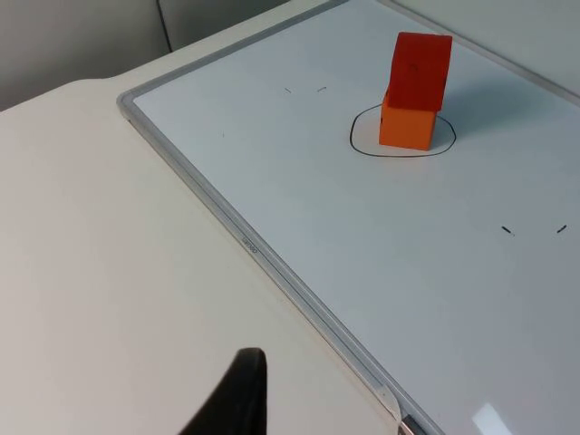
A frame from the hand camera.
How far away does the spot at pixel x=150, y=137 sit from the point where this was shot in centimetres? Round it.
It's about 62 cm away.
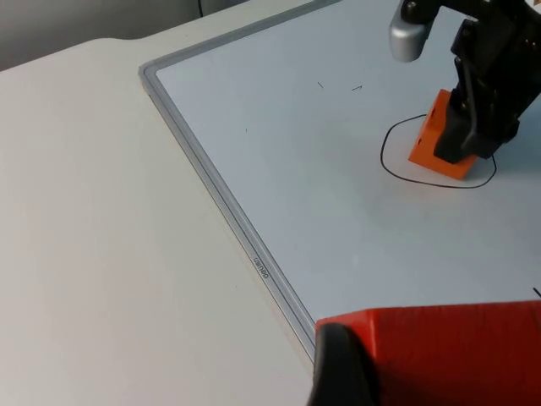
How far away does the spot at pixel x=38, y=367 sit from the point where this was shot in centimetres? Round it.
It's about 40 cm away.
